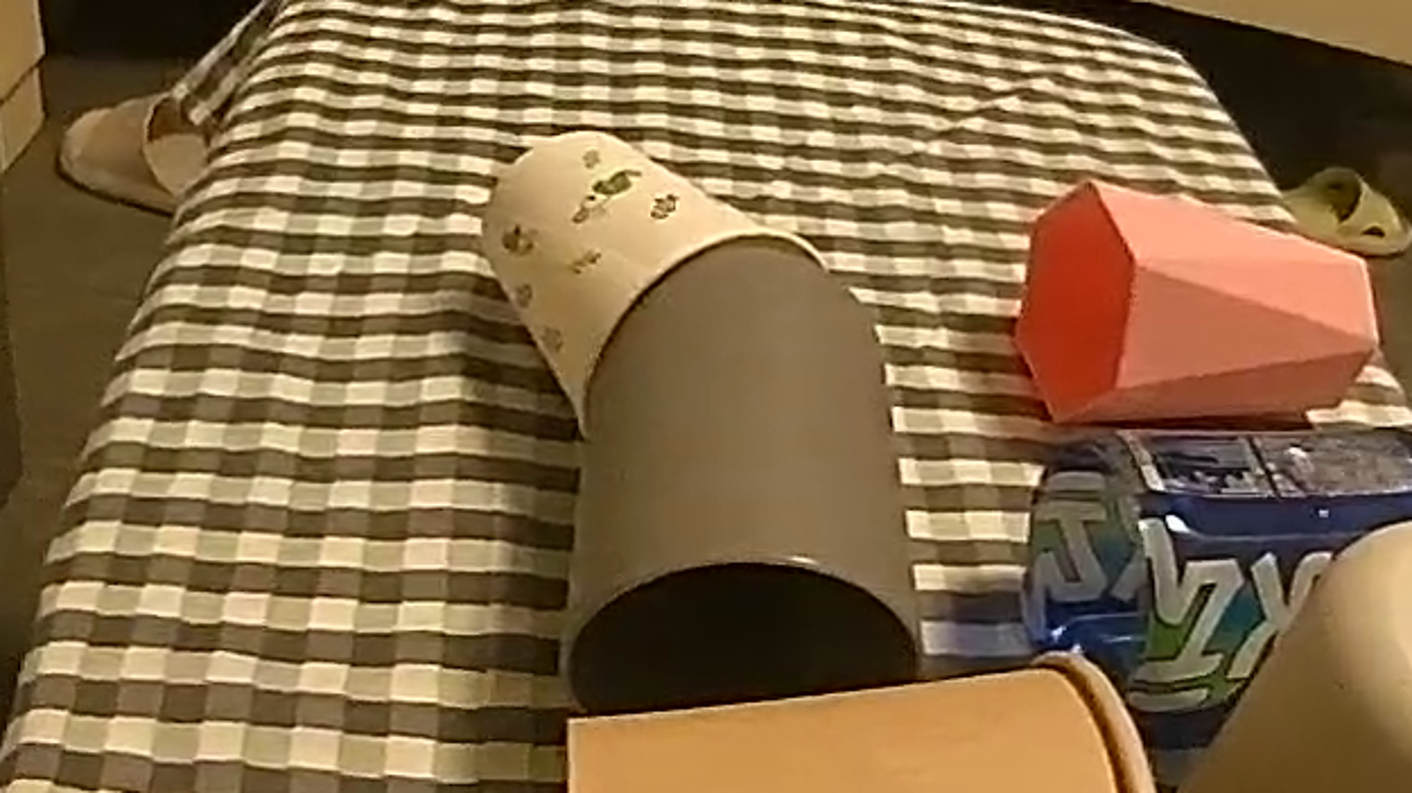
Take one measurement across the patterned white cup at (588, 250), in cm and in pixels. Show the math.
Physical size ~ 5.3 cm
Opposite edges: (517, 317), (672, 172)
Size in the image = sqrt((672 - 517)**2 + (317 - 172)**2) = 212 px
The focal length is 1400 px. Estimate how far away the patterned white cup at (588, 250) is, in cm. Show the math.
Depth = focal length * physical size / size in the image = 1400 * 5.3 / 212 = 35.0 cm
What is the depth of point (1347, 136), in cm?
153.8
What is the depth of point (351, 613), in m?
0.31
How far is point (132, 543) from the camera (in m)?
0.32
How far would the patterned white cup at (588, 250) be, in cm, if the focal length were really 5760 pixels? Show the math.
Depth = focal length * physical size / size in the image = 5760 * 5.3 / 212 = 144.0 cm
